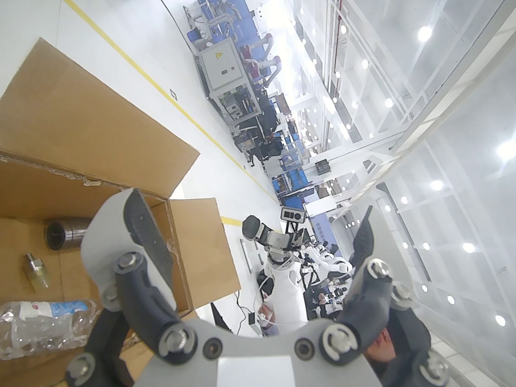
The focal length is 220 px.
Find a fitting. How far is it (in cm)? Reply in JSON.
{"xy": [37, 271], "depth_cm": 31.0}
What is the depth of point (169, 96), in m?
2.588
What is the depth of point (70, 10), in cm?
140.4
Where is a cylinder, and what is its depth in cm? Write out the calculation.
Location: (63, 234)
Opposite edges: (67, 218), (70, 249)
Span in the image = sqrt((70 - 67)**2 + (249 - 218)**2) = 31 px
Physical span ~ 5.1 cm
Depth = focal length * physical span / span in the image = 220 * 5.1 / 31 = 36.2 cm
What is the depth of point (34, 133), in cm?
20.6
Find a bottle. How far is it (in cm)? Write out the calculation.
Location: (36, 324)
Opposite edges: (41, 301), (42, 356)
Span in the image = sqrt((42 - 41)**2 + (356 - 301)**2) = 55 px
Physical span ~ 7.1 cm
Depth = focal length * physical span / span in the image = 220 * 7.1 / 55 = 28.4 cm
